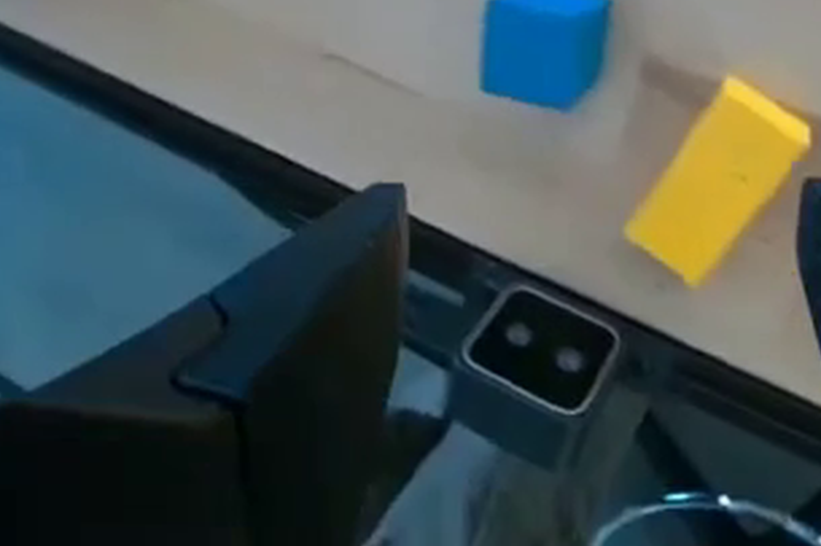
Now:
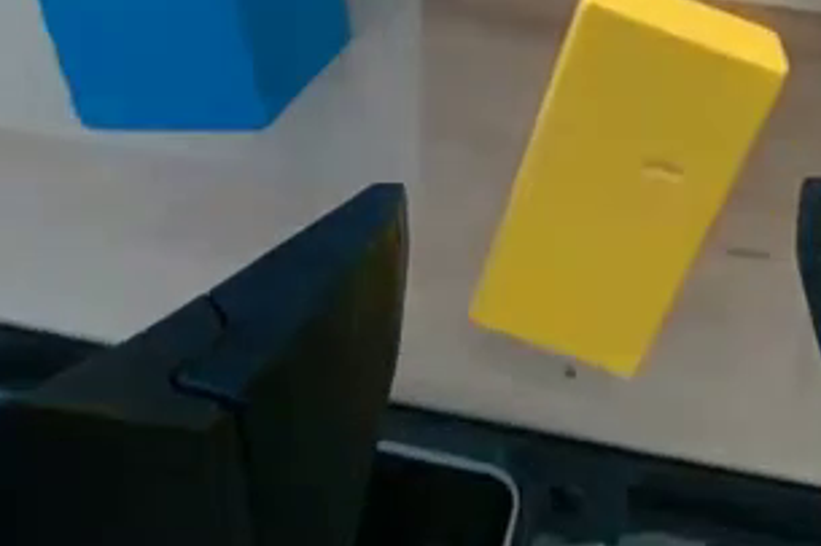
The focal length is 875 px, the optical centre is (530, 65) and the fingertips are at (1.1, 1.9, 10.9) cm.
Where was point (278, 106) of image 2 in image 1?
[574, 102]
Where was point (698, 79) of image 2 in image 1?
[768, 140]
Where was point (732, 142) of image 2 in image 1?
[775, 174]
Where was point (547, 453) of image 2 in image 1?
[636, 330]
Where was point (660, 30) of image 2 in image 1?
[755, 113]
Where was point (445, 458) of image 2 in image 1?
[585, 315]
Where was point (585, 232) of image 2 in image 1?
[694, 201]
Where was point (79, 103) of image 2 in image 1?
[485, 80]
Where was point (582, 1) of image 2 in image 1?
[722, 91]
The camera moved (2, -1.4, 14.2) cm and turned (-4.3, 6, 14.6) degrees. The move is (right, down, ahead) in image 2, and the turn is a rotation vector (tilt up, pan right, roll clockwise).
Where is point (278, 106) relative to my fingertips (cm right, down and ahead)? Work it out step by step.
Match in image 1: (574, 102)
Lens distortion: small
Corrected for the turn = (574, 102) rotated by (4.3, -6, -14.6) degrees = (483, 36)
Parallax in x = 483 - 278 = 205 px
Pixels from centre = 483 - 530 = -47 px
Depth = (focal length · move right - pixels from centre · move ahead) / parallax = (875 · 2 - (-47) · 14.2) / 205 = (1750 - (-667.4)) / 205 = 2417.4 / 205 = 11.8 cm
Right of the camera = (x - centre x) · depth / focal length = (278 - 530) · 11.8 / 875 = -3.4 cm
Down from the camera = (y - centre y) · depth / focal length = (106 - 65) · 11.8 / 875 = 0.6 cm
From the fingertips = (right, down, depth) - fingertips = (-3.4, 0.6, 11.8) - (1.1, 1.9, 10.9) = (-4.5, -1.3, 0.9) cm
Between the fingers? maybe
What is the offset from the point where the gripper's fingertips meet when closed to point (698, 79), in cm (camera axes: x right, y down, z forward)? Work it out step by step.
Match in image 1: (768, 140)
Lens distortion: small
Corrected for the turn = (768, 140) rotated by (4.3, -6, -14.6) degrees = (675, 24)
Parallax in y = 24 - 79 = -55 px
Pixels from centre = 24 - 65 = -41 px
Depth = (focal length · move down - pixels from centre · move ahead) / parallax = (875 · (-1.4) - (-41) · 14.2) / (-55) = (-1225 - (-582.2)) / (-55) = -642.8 / (-55) = 11.7 cm
Right of the camera = (x - centre x) · depth / focal length = (698 - 530) · 11.7 / 875 = 2.2 cm
Down from the camera = (y - centre y) · depth / focal length = (79 - 65) · 11.7 / 875 = 0.2 cm
From the fingertips = (right, down, depth) - fingertips = (2.2, 0.2, 11.7) - (1.1, 1.9, 10.9) = (1.1, -1.7, 0.8) cm
Between the fingers? maybe
